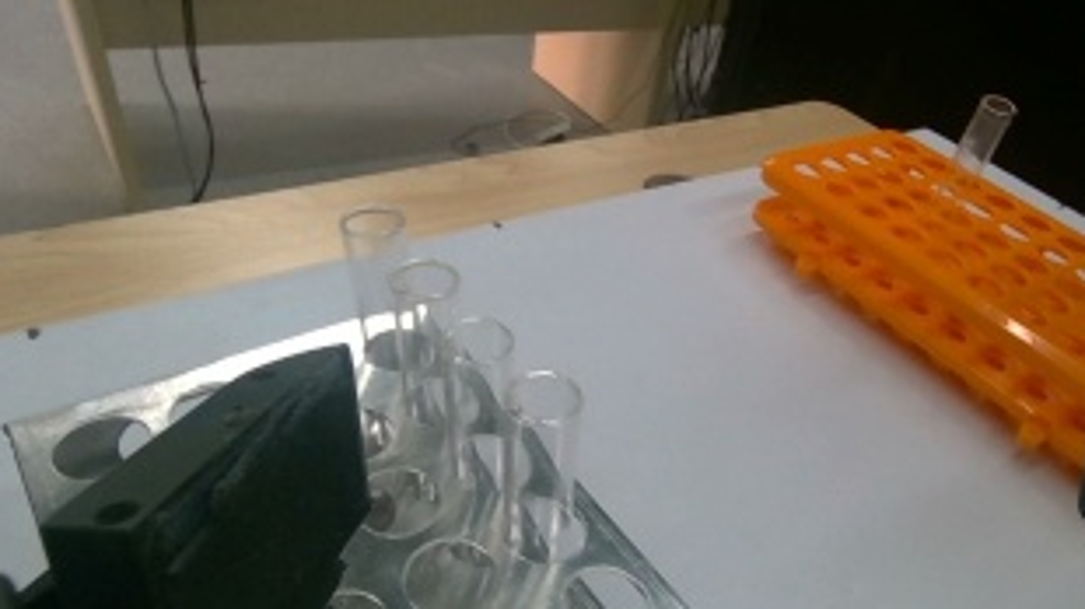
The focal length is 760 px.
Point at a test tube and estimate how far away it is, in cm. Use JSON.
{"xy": [372, 225], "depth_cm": 18.2}
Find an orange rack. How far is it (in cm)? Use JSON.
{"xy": [960, 267], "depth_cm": 35.3}
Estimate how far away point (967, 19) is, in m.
1.191
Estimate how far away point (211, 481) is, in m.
0.067
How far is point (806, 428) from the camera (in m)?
0.323
